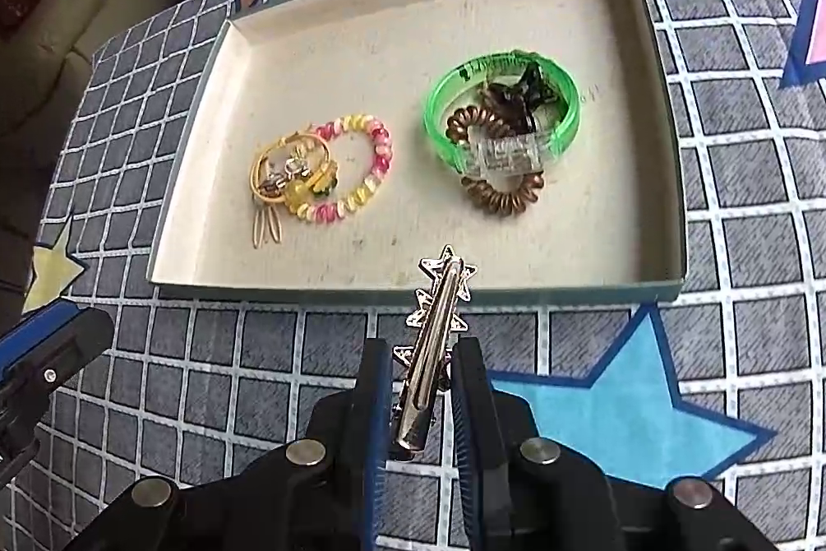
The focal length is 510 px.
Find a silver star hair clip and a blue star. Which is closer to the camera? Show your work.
Silver star hair clip: pixel (436, 326), depth ~ 12.6 cm
Blue star: pixel (629, 408), depth ~ 19.3 cm
Compare the depths: 12.6 < 19.3
Closer to the camera: silver star hair clip
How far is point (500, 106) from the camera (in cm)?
25.1
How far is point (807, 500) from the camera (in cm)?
14.5
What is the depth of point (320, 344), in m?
0.258
